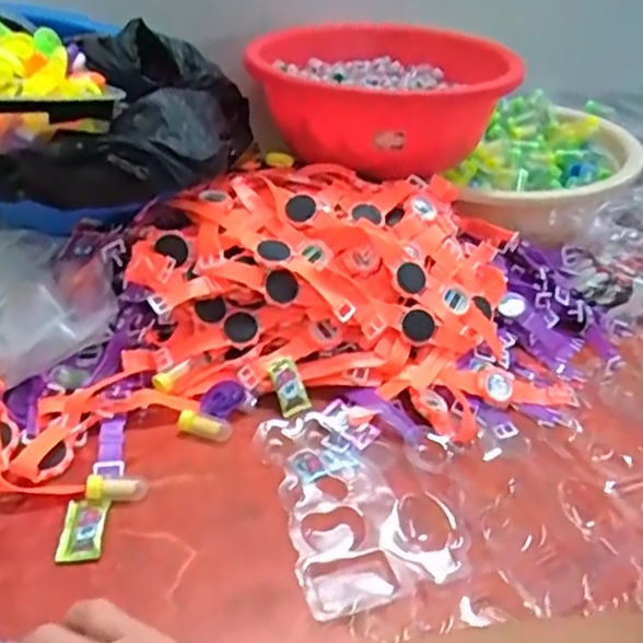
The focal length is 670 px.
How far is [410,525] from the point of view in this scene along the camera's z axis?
520mm

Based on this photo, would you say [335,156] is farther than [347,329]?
Yes

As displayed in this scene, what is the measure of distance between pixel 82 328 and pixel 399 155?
1.248 feet

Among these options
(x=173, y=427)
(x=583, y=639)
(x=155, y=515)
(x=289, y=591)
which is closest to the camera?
(x=583, y=639)

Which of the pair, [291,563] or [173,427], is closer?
[291,563]

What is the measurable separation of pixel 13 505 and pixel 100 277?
214mm

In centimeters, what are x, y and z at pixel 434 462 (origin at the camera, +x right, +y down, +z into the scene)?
(9.6, 11.9, 56.5)

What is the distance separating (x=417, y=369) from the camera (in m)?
0.64

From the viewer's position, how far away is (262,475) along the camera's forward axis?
556mm

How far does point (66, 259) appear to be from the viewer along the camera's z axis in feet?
2.09

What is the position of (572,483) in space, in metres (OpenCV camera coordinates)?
(0.208, 0.135, 0.555)

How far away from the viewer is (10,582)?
1.514 feet

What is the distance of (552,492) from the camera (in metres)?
0.56

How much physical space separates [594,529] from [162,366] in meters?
0.40

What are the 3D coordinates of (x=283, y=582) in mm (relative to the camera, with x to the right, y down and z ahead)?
(-27, 189, 485)

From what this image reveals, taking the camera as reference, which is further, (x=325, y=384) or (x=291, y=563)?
(x=325, y=384)

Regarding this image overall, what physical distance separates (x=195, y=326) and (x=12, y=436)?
0.18 m

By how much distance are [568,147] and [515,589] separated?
61.7 centimetres

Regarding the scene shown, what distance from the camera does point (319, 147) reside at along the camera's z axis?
753 mm

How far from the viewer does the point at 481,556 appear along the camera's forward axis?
0.49m

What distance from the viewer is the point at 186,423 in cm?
58.7

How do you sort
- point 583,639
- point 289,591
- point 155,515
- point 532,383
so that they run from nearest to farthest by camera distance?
point 583,639
point 289,591
point 155,515
point 532,383

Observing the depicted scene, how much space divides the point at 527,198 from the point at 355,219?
20.7cm
